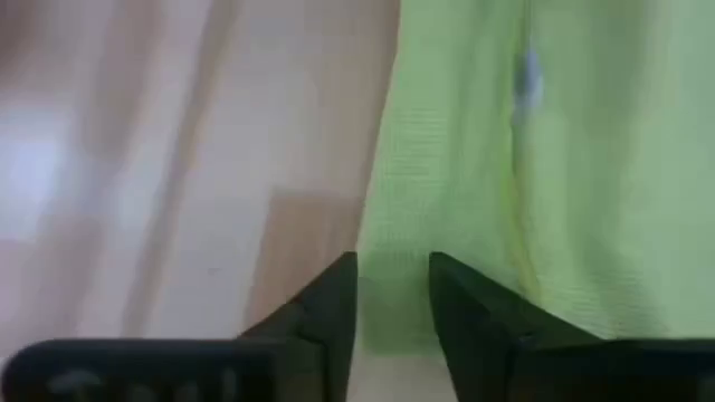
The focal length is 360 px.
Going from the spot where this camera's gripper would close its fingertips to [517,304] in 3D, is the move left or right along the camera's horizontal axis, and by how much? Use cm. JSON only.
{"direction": "right", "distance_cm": 2.1}

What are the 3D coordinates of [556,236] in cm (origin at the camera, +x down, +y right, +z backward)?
(1.1, 6.7, -12.2)

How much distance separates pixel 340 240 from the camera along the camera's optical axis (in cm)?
12.9

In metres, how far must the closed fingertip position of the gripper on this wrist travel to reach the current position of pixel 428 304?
0.023

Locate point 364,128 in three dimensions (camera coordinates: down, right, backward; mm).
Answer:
(-28, 2, -135)

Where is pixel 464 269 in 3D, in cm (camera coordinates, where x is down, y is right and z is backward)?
(1.7, 2.7, -9.2)

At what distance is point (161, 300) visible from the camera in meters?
0.130

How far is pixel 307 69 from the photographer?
141 millimetres

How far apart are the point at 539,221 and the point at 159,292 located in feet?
0.446

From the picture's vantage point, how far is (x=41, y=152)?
0.143 metres

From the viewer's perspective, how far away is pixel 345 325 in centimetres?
7.3

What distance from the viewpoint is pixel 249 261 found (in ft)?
0.426

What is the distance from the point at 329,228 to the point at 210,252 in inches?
1.73

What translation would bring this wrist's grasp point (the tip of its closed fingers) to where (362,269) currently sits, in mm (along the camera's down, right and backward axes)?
(4, -9, -15)

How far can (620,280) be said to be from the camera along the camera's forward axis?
0.386ft

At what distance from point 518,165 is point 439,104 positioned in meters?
0.036

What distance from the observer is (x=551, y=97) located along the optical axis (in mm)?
131

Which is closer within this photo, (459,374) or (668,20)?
(459,374)

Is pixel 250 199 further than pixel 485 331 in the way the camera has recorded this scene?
Yes

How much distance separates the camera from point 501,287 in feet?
0.265

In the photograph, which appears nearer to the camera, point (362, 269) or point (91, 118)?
point (362, 269)

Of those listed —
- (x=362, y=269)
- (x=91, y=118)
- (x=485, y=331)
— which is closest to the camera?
(x=485, y=331)

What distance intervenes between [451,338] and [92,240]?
13.3 centimetres

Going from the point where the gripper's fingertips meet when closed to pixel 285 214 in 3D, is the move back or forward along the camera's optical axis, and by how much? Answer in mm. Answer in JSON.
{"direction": "forward", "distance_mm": 23}

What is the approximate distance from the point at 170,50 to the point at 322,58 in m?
0.063

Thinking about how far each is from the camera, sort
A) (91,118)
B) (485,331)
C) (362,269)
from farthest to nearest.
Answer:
1. (91,118)
2. (362,269)
3. (485,331)

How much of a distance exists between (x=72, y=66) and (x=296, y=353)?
17.3 centimetres
